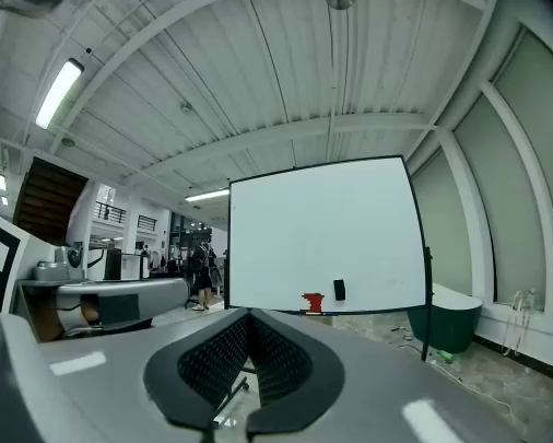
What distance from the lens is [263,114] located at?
1727 mm

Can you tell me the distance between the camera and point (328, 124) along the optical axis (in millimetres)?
1762

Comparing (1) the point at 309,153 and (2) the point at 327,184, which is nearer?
(2) the point at 327,184

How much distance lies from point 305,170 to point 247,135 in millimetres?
1422

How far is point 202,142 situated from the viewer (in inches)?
80.63

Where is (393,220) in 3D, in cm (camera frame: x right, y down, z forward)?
(57.5, -1.2, 73.7)

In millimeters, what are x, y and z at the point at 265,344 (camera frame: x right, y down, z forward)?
(-5, 71, 82)

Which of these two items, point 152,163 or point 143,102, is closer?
point 143,102

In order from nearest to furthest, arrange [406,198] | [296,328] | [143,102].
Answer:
[296,328]
[406,198]
[143,102]

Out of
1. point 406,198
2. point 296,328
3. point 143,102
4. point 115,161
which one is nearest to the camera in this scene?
point 296,328

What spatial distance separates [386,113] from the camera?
162.8 centimetres

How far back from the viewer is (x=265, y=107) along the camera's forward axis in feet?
5.36

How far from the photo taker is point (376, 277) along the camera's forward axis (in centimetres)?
70.2

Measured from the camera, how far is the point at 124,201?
3.05 metres

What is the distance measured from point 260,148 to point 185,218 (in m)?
2.39

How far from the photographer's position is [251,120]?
5.905 feet

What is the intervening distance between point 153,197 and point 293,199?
131.84 inches

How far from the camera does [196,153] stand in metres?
2.11

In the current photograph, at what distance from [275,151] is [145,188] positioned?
2.73 meters

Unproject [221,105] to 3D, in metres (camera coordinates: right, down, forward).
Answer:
(-0.557, -1.263, 1.529)

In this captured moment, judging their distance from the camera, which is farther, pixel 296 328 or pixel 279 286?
pixel 279 286

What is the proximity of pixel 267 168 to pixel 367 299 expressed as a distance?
8.222 ft

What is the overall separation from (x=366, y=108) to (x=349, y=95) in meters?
0.30
